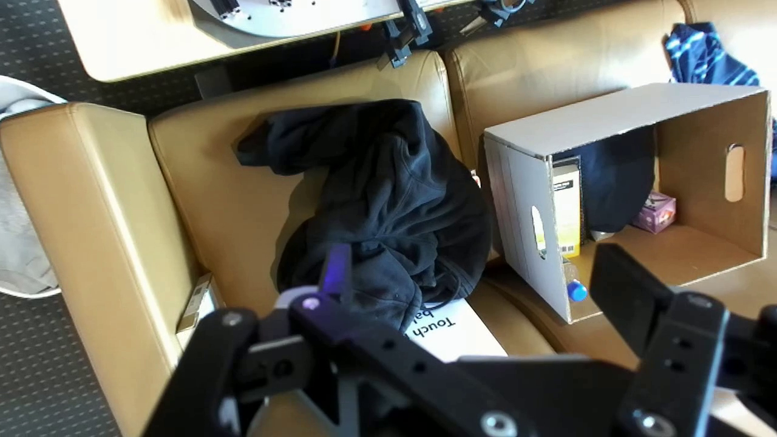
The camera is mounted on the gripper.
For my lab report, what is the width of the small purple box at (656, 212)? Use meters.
Roughly 0.071 m
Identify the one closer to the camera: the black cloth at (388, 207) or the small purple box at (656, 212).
The black cloth
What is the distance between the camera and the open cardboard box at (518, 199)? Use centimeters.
Roughly 82.8 cm
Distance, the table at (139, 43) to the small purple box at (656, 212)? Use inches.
Roughly 40.0 in
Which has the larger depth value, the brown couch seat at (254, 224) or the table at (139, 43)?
The brown couch seat
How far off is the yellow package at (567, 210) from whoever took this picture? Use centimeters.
Roughly 87.1 cm
